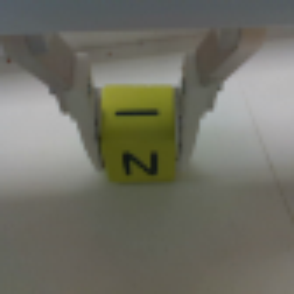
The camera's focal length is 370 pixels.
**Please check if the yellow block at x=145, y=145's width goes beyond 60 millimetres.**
No.

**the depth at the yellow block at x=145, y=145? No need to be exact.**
17 centimetres.

